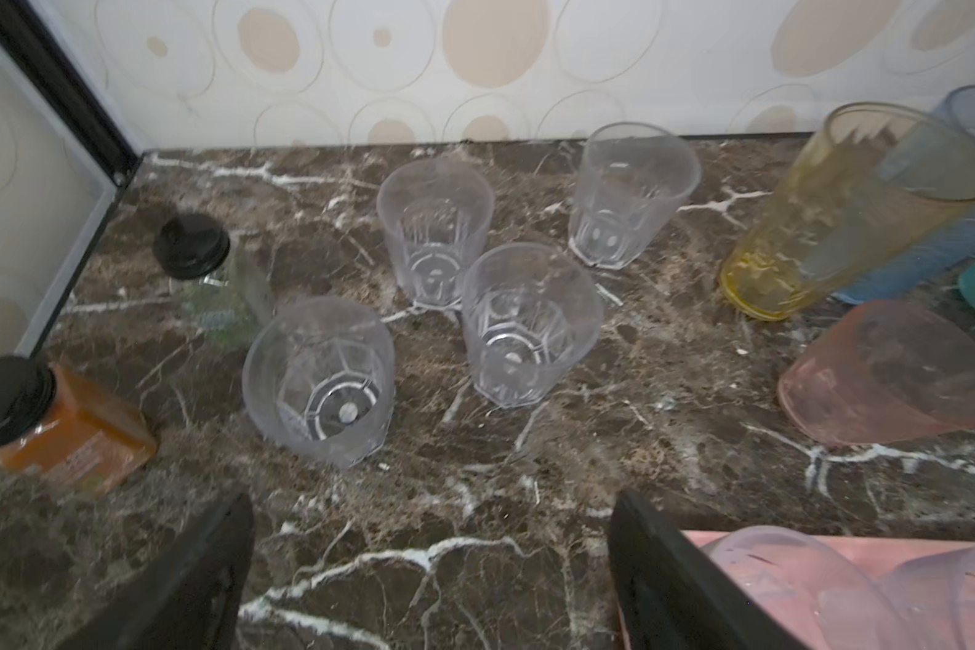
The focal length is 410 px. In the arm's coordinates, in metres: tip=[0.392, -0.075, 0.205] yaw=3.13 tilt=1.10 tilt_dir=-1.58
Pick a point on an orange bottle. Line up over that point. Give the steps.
Orange bottle: pixel (60, 423)
Where the gripper would land: (429, 576)
Gap right in the image ≈ -0.198 m
Gap up in the image ≈ 0.064 m
Image right, in the arm's axes = (cos(yaw), sin(yaw)) = (cos(3.13), sin(3.13)) = (-1.000, 0.012)
Image up, in the arm's axes = (-sin(yaw), cos(yaw)) = (-0.012, -1.000)
Move = gap right × image right + gap up × image up = -0.198 × (-1.000, 0.012) + 0.064 × (-0.012, -1.000) = (0.197, -0.066) m
Target = tip + move = (0.392, -0.075) + (0.197, -0.066) = (0.589, -0.141) m
Length of the move = √(0.197² + (-0.066)²) = 0.208 m
Lined up before moving (within 0.02 m)? 0.208 ≥ 0.02, so no
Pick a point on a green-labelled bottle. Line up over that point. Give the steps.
Green-labelled bottle: pixel (207, 269)
Where the gripper would land: (429, 576)
Gap right in the image ≈ -0.136 m
Gap up in the image ≈ 0.147 m
Image right, in the arm's axes = (cos(yaw), sin(yaw)) = (cos(3.13), sin(3.13)) = (-1.000, 0.012)
Image up, in the arm's axes = (-sin(yaw), cos(yaw)) = (-0.012, -1.000)
Move = gap right × image right + gap up × image up = -0.136 × (-1.000, 0.012) + 0.147 × (-0.012, -1.000) = (0.134, -0.149) m
Target = tip + move = (0.392, -0.075) + (0.134, -0.149) = (0.526, -0.224) m
Length of the move = √(0.134² + (-0.149)²) = 0.200 m
Lined up before moving (within 0.02 m)? 0.200 ≥ 0.02, so no
